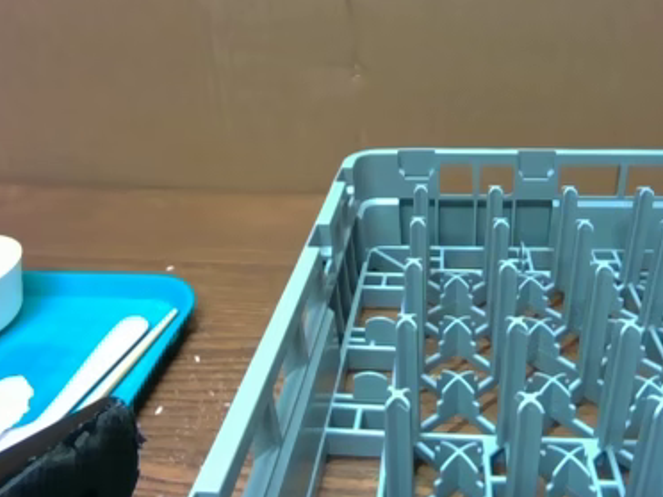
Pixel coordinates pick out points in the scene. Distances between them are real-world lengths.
The distance of the point at (x=635, y=50) from the point at (x=346, y=277) is about 352 mm.
In terms of distance to the camera, between the point at (x=441, y=15) and the point at (x=98, y=159) the larger belongs to the point at (x=98, y=159).
Of the point at (x=635, y=50) and the point at (x=346, y=277), the one farther from the camera is the point at (x=635, y=50).
A straight line from the point at (x=98, y=159) to the point at (x=184, y=437) would be 457 mm long.
Between the point at (x=617, y=173) and the point at (x=147, y=492), the nearer to the camera turns out to be the point at (x=147, y=492).
Measured from the camera, the point at (x=184, y=437) is 353 mm away.
